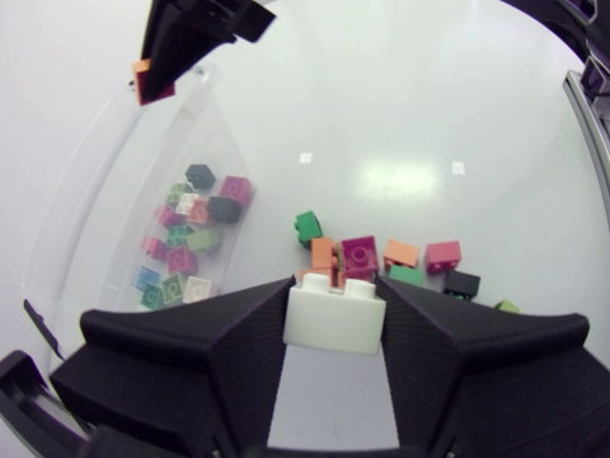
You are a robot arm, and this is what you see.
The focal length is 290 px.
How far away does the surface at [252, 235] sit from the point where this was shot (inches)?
13.7 in
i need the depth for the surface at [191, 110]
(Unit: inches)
8.2 in
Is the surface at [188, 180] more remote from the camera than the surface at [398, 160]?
No
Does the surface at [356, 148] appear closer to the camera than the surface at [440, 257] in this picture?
No
